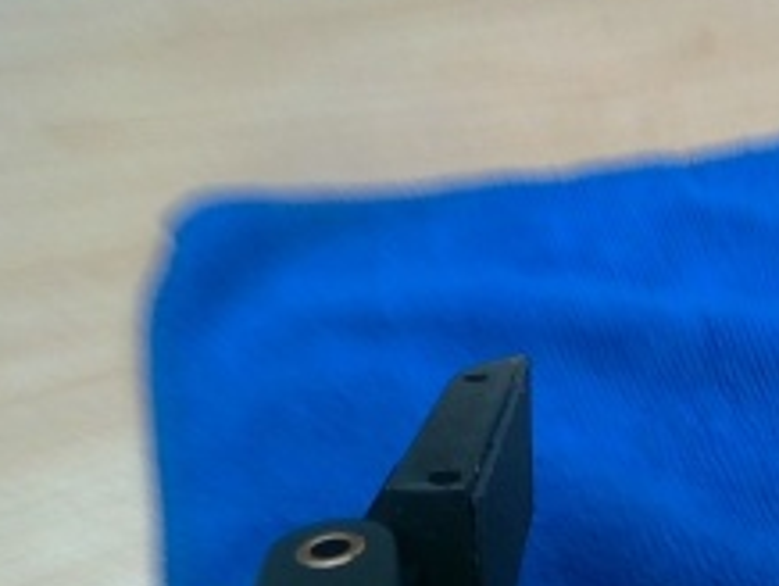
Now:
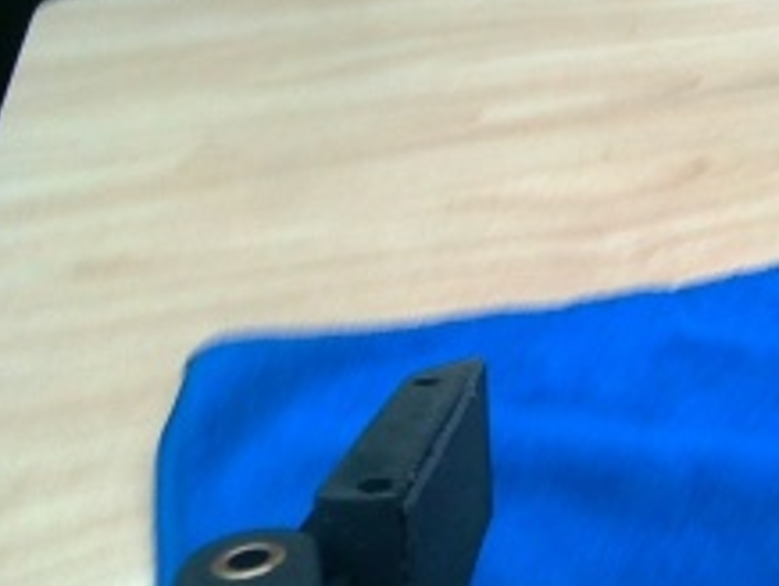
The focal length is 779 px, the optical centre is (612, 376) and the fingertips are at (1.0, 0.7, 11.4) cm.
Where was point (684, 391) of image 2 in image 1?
[693, 259]
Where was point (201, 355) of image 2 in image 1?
[187, 219]
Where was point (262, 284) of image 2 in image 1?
[247, 147]
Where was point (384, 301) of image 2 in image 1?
[378, 163]
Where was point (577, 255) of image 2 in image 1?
[578, 120]
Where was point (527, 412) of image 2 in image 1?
[532, 277]
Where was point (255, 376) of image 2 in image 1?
[245, 243]
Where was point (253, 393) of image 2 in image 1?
[244, 260]
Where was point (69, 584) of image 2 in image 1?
[55, 442]
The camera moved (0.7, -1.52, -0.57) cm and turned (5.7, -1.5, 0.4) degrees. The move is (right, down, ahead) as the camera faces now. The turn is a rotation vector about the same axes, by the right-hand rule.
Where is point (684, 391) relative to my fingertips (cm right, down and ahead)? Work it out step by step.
Same point in image 1: (693, 259)
Lens distortion: small
Without the rotation = (693, 259) rotated by (-5.7, 1.5, -0.4) degrees = (712, 336)
Shift in y = 336 − 391 = -55 px
Pixels from centre = 336 − 376 = -40 px
Depth = (focal length × move down − pixels from centre × move ahead) ÷ shift = (779 × (-1.52) − (-40) × (-0.57)) ÷ (-55) = (-1184.08 − 22.8) ÷ (-55) = -1206.88 ÷ (-55) = 21.9 cm
Right of the camera = (x − centre x) × depth ÷ focal length = (684 − 612) × 21.9 ÷ 779 = 2.0 cm
Down from the camera = (y − centre y) × depth ÷ focal length = (391 − 376) × 21.9 ÷ 779 = 0.4 cm
From the fingertips = (right, down, depth) − fingertips = (2.0, 0.4, 21.9) − (1.0, 0.7, 11.4) = (1.0, -0.3, 10.5) cm
If I closed now, would that point be between the fingertips? no
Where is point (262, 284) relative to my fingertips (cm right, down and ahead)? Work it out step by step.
Same point in image 1: (247, 147)
Lens distortion: small
Without the rotation = (247, 147) rotated by (-5.7, 1.5, -0.4) degrees = (278, 234)
Shift in y = 234 − 284 = -50 px
Pixels from centre = 234 − 376 = -142 px
Depth = (focal length × move down − pixels from centre × move ahead) ÷ shift = (779 × (-1.52) − (-142) × (-0.57)) ÷ (-50) = (-1184.08 − 80.94) ÷ (-50) = -1265.02 ÷ (-50) = 25.3 cm
Right of the camera = (x − centre x) × depth ÷ focal length = (262 − 612) × 25.3 ÷ 779 = -11.4 cm
Down from the camera = (y − centre y) × depth ÷ focal length = (284 − 376) × 25.3 ÷ 779 = -3.0 cm
From the fingertips = (right, down, depth) − fingertips = (-11.4, -3.0, 25.3) − (1.0, 0.7, 11.4) = (-12.4, -3.7, 13.9) cm
If I closed now, would that point be between the fingertips? no
